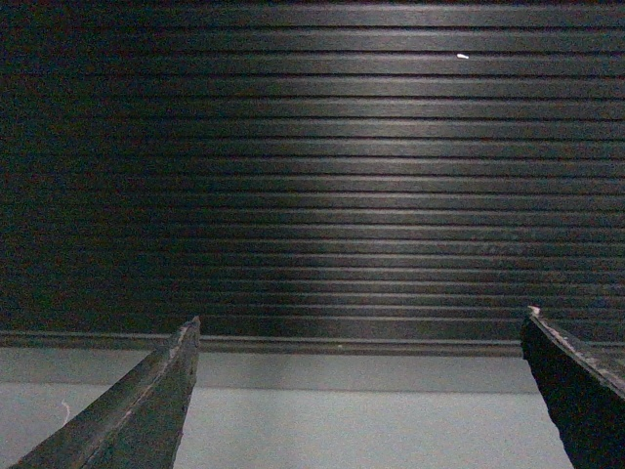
**Range to the surface at [58, 75] in cm? Leave out the unit.**
41.1

**Estimate the camera's range to the surface at [606, 186]. Give it in cm. Leave out the unit.**
46.1

**The surface at [50, 51] or the surface at [122, 291]: which one is nearer the camera?**
surface at [50, 51]

**Depth of the surface at [518, 253] from the viewer in cm? Leave out the unit.**
51.0

**I want to know how far the surface at [311, 303] is from the camera. Give it in cm. Leave out the unit.**
55.9

**is the surface at [103, 262] closer than 20 centimeters to the camera
(Y/N)**
N

**How much distance lies between the surface at [122, 291] and the surface at [518, 253], point to point in cm? Leave out the unit.**
53.6

